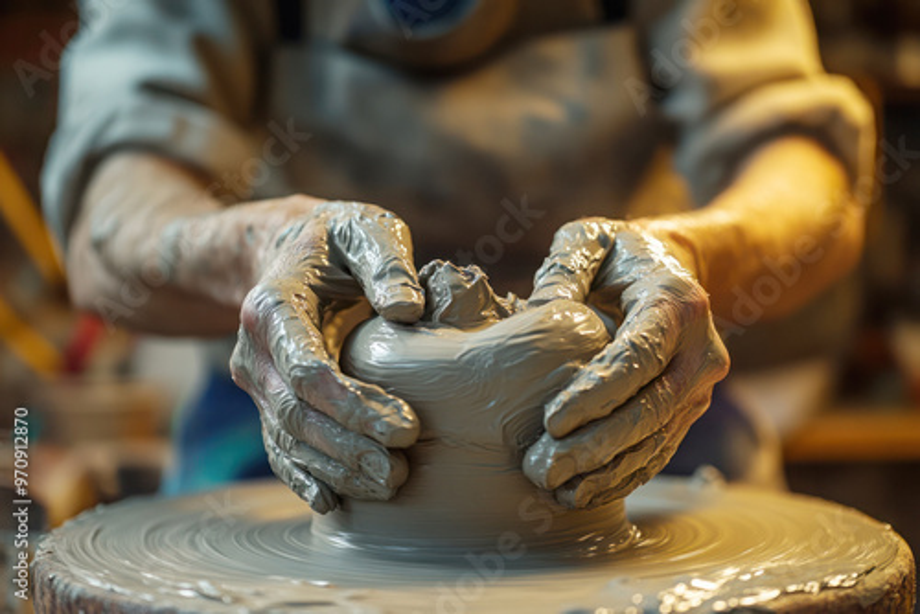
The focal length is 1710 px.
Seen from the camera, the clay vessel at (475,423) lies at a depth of 34 inches.
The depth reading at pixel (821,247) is 50 inches.
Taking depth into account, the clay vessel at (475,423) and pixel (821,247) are 19 inches apart.
